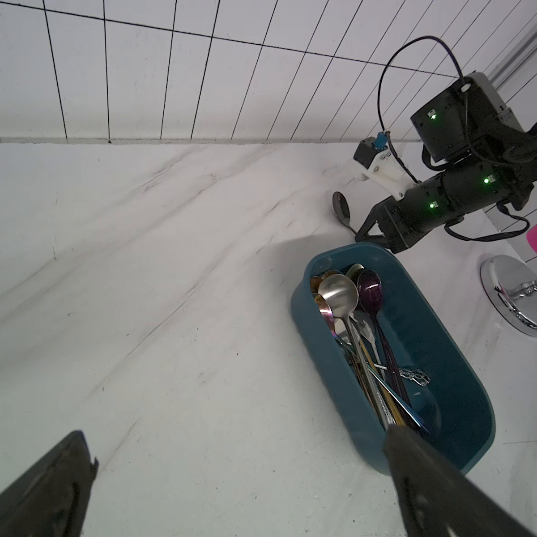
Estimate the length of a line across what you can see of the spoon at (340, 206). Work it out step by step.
True size ≈ 5.8 cm
Edges: (336, 191), (346, 227)
Apparent size = √((346 − 336)² + (227 − 191)²) = 37 px
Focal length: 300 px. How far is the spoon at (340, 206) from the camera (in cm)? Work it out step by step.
Depth = focal length × true size / apparent size = 300 × 5.8 / 37 = 47.0 cm
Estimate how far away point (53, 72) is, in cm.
34.2
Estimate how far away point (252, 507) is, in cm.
27.6
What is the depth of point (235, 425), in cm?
30.4
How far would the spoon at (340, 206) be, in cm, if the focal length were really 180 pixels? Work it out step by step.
Depth = focal length × true size / apparent size = 180 × 5.8 / 37 = 28.2 cm
